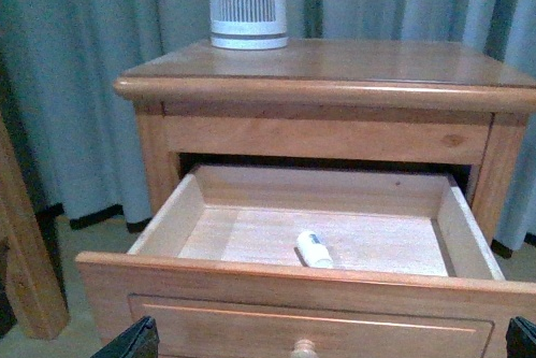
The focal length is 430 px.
How far to go forward till I'm level with the bottle @ (314, 249)? Approx. 0.304 metres.
